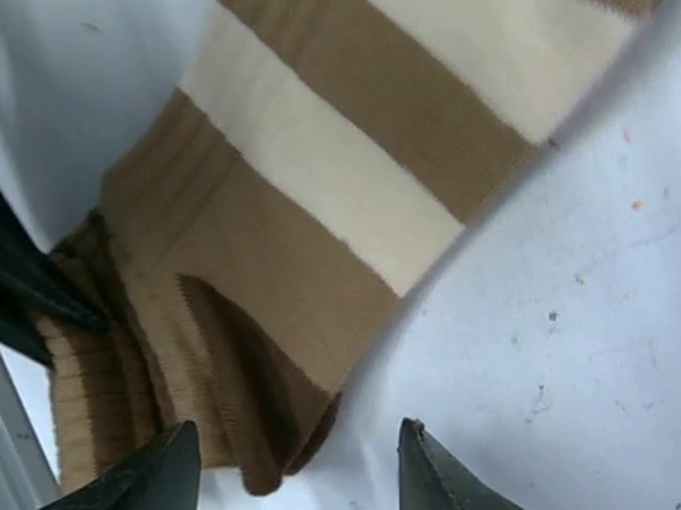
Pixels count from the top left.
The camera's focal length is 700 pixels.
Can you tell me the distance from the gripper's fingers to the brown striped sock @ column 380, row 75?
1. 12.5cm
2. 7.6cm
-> 2
